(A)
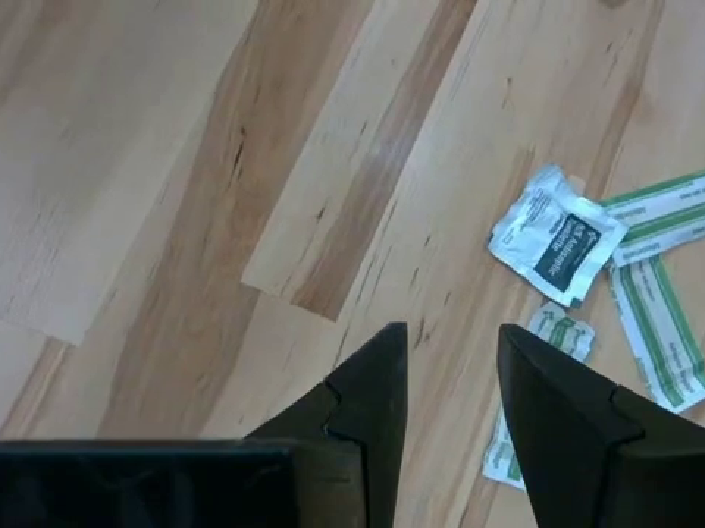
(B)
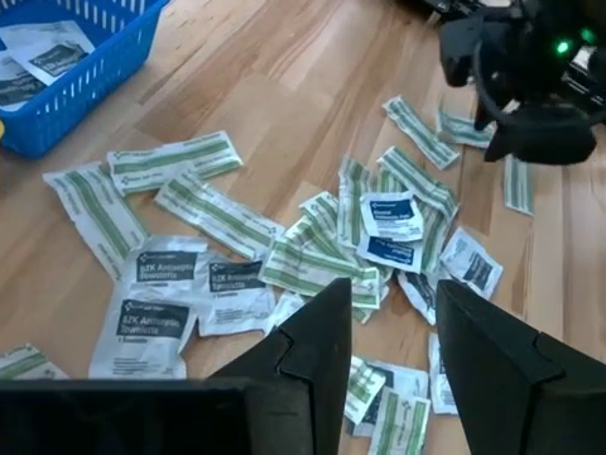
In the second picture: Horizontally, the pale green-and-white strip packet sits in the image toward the left.
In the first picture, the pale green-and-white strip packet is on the right.
